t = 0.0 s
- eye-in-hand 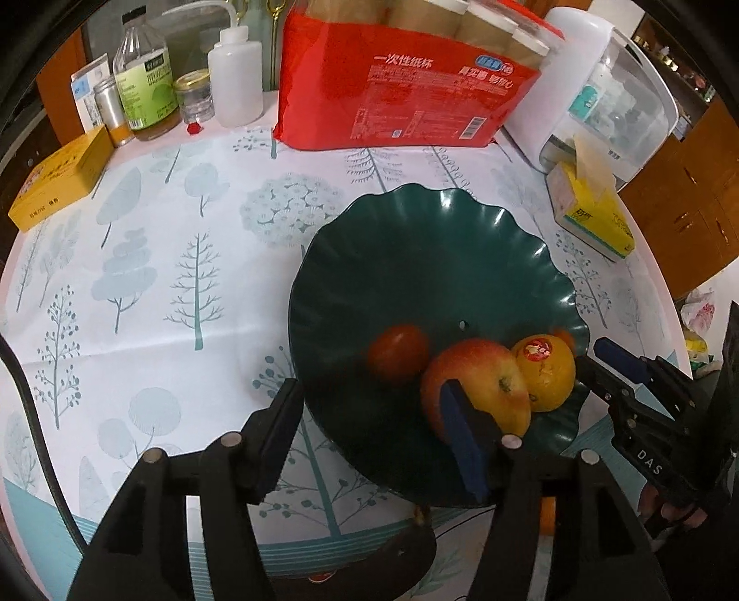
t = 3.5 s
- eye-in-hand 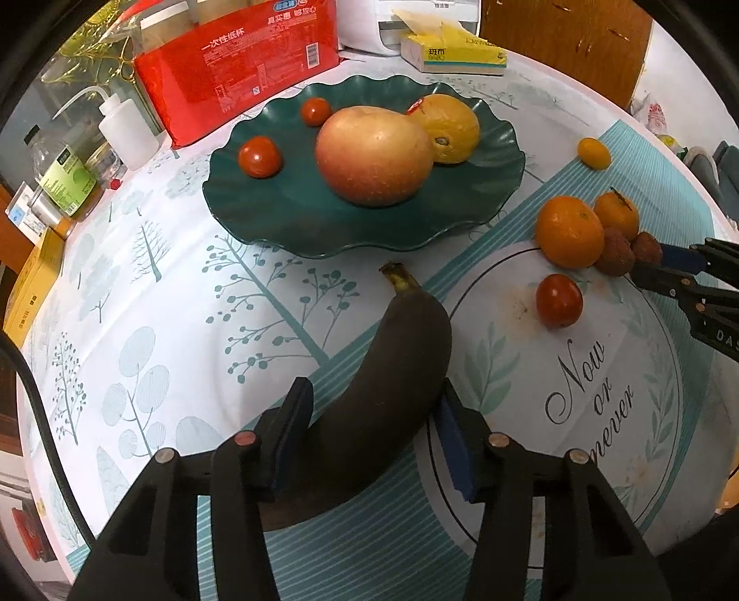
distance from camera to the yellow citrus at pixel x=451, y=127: 14.5 cm
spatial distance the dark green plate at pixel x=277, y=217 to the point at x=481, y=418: 15.4 cm
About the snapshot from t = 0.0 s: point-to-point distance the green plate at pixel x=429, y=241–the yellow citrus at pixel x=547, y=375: 13.5 cm
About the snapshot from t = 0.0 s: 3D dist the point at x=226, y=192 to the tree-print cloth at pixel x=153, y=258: 8.7 cm
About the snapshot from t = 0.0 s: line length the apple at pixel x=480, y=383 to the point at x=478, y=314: 9.2 cm
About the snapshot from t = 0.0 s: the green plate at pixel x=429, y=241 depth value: 21.9 cm
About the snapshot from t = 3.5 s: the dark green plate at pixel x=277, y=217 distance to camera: 16.3 cm
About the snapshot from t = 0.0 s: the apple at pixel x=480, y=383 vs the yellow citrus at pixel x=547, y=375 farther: The yellow citrus
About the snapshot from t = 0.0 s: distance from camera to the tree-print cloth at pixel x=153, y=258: 17.9 cm
